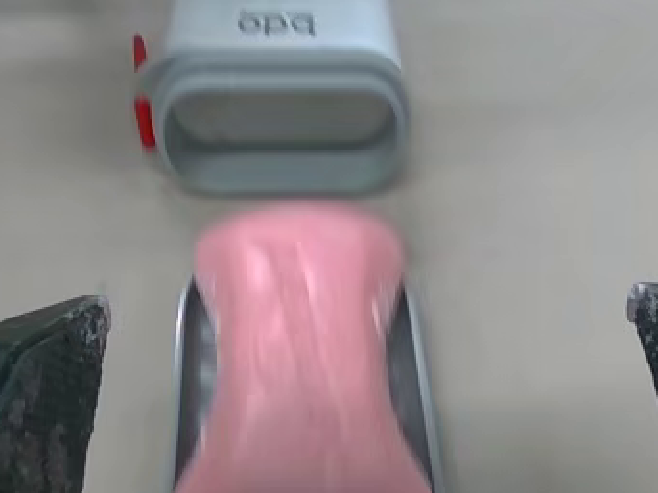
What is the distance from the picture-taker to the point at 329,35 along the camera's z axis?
17.7 centimetres

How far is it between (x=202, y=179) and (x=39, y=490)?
0.127 metres

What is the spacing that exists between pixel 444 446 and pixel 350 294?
40mm

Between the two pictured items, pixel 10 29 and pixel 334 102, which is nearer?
pixel 334 102

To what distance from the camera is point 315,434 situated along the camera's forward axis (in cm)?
13.0

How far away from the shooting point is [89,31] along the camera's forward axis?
256 mm

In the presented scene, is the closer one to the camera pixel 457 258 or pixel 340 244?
pixel 340 244

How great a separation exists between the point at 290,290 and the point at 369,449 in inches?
1.47

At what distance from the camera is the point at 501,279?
0.630 ft

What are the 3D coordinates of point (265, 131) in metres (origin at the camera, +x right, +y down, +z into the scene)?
(-0.016, -0.029, 0.190)

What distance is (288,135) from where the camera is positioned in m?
0.192

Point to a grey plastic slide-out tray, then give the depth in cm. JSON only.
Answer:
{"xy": [417, 376], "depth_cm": 16.6}

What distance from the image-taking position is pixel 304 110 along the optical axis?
0.609 ft

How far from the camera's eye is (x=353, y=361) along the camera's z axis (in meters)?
0.139

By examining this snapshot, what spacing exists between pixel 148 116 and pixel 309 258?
0.063 m

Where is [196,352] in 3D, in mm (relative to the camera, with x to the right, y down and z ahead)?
(-30, 24, 173)

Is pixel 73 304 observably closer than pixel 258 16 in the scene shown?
Yes

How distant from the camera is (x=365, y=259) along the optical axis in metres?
0.156
